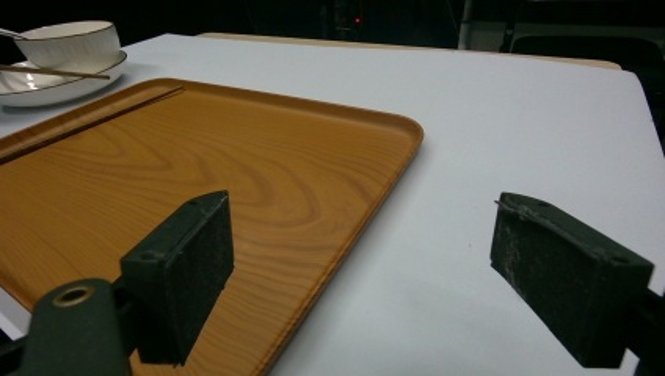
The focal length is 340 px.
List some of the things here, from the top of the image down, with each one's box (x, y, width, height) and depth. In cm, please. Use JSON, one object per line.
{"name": "white bowl", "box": [14, 20, 107, 52], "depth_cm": 43.3}
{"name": "white plate", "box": [0, 50, 127, 57], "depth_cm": 44.6}
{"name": "brown wooden tray", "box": [0, 78, 423, 296], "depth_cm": 25.7}
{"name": "brown chopstick", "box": [0, 85, 185, 79], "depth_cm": 35.0}

